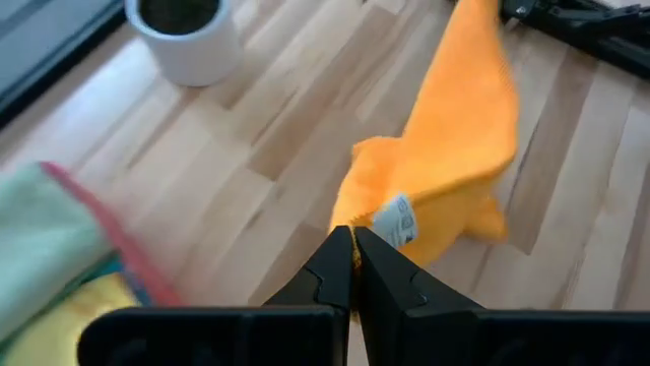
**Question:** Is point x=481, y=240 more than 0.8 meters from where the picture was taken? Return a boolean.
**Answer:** false

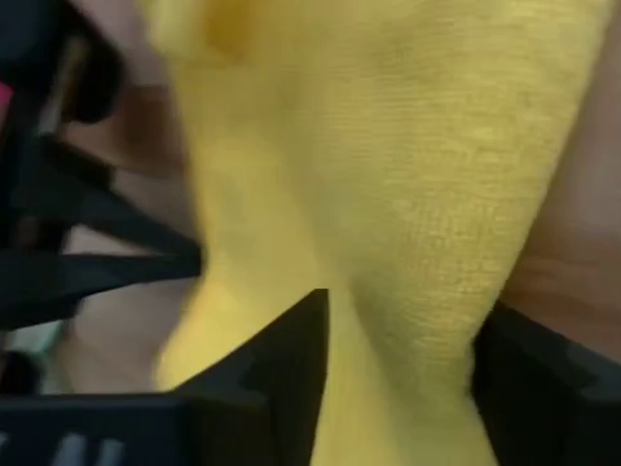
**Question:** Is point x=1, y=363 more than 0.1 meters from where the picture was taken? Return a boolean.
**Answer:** true

